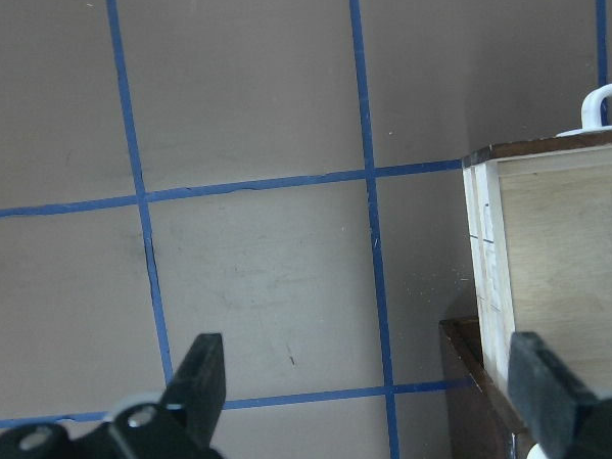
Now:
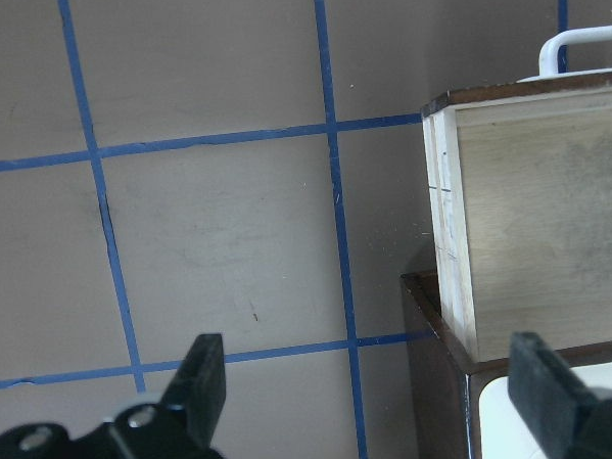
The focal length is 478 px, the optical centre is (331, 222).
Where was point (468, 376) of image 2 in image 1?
[514, 435]
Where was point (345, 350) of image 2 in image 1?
[382, 396]
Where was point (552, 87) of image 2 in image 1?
[596, 141]
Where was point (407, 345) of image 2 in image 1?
[445, 393]
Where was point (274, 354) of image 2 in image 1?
[310, 398]
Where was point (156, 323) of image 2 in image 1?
hidden
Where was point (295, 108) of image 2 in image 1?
[335, 155]
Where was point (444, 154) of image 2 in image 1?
[487, 206]
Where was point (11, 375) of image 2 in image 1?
[54, 412]
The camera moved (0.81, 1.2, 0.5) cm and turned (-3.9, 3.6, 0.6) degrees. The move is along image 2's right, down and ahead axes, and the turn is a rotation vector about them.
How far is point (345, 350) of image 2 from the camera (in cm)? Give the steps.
Match in image 1: (382, 396)
Lens distortion: small
Without the rotation = (382, 396) rotated by (3.9, -3.6, -0.6) degrees = (353, 359)
Shift in y = 359 - 350 = 9 px, too small to triangulate
Estimated depth ~ 53.1 cm
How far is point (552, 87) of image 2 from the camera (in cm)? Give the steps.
Match in image 1: (596, 141)
Lens distortion: small
Without the rotation = (596, 141) rotated by (3.9, -3.6, -0.6) degrees = (560, 108)
Shift in y = 108 - 87 = 21 px
Pixels from centre = 108 - 222 = -114 px
Depth = (focal length * move down - pixels from centre * move ahead) / shift = (478 * 1.2 - (-114) * 0.5) / 21 = (573.6 - (-57)) / 21 = 630.6 / 21 = 30.0 cm
